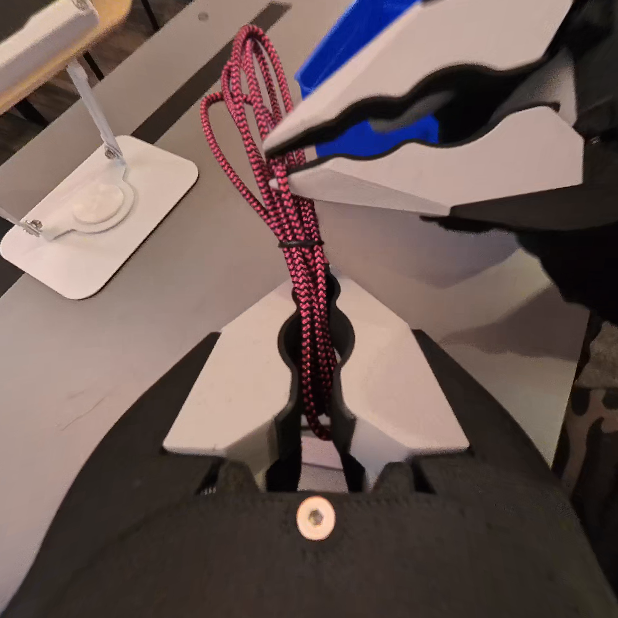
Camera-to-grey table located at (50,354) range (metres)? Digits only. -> 0.333
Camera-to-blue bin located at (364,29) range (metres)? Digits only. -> 0.382
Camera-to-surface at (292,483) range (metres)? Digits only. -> 0.262
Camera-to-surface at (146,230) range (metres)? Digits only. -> 0.380
